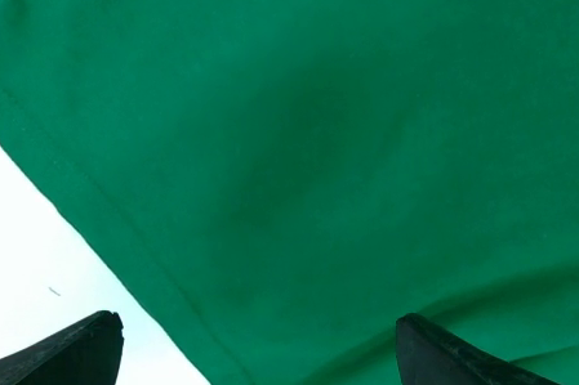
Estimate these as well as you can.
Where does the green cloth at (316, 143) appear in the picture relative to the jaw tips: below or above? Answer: above
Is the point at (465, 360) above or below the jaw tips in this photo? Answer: below
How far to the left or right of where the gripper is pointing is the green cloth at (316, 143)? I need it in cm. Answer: 2.1 centimeters to the right
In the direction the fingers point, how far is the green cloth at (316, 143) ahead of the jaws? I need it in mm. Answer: 67 millimeters
